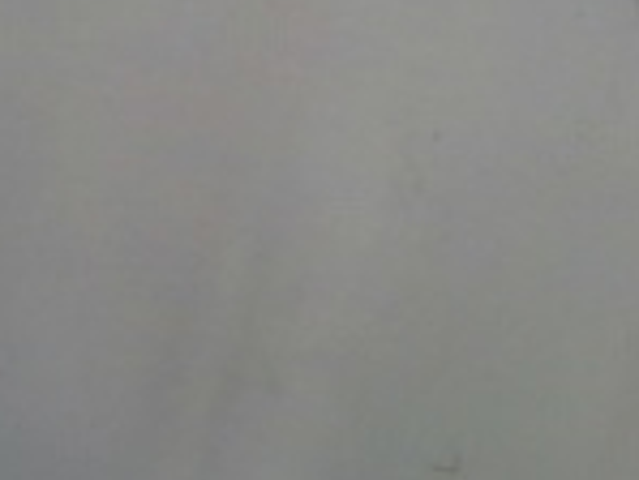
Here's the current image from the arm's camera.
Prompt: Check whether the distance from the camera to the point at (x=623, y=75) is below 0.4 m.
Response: yep

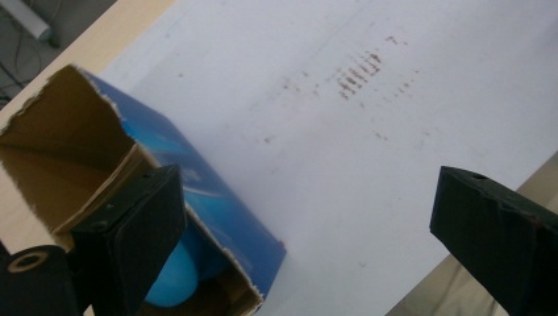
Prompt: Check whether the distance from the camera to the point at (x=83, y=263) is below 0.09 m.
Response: yep

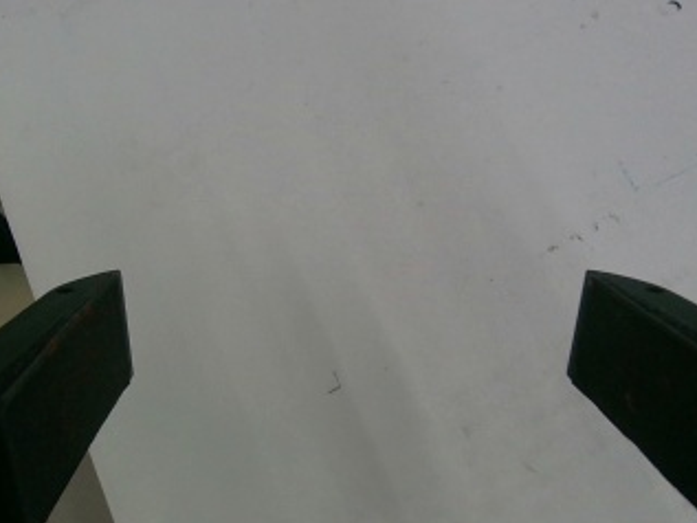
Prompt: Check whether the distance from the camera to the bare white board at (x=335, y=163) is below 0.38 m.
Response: yep

